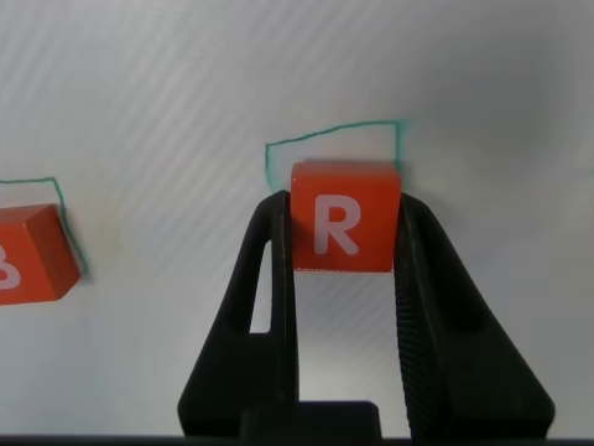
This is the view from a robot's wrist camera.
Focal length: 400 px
Distance of the green drawn square @ (331, 134) from the lens?
approximately 12.3 cm
If you stretched a string from the green drawn square @ (331, 134) straight to the spot at (214, 385), how long would it be?
approximately 8.1 cm
For the log: distance between the spot at (51, 224) and the spot at (243, 84)?
approximately 7.8 cm
Depth order question: does the spot at (214, 385) come after the spot at (62, 198) going away from the camera?
no
Answer this for the image: the spot at (243, 84) closer to the camera than the spot at (14, 341)?
yes
Report the point-to-point distance between the spot at (104, 301) and the spot at (300, 240).
approximately 8.2 cm
Estimate how far from the lens the spot at (104, 301) is.
approximately 14.8 cm
